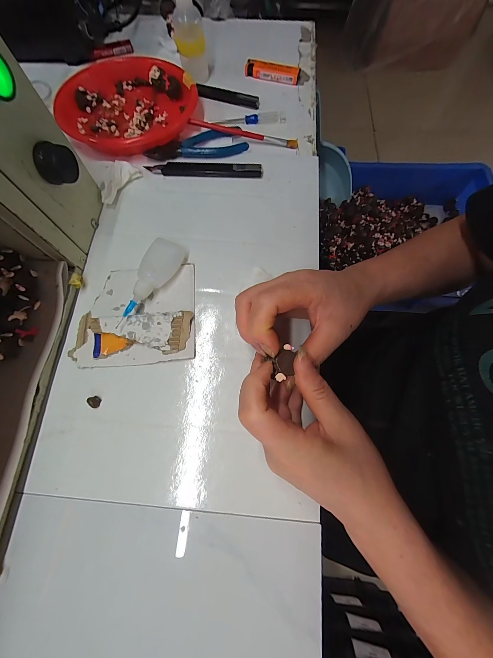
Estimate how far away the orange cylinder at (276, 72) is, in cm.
38.6
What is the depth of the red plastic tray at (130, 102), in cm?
34.8
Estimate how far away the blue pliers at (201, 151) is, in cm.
33.7
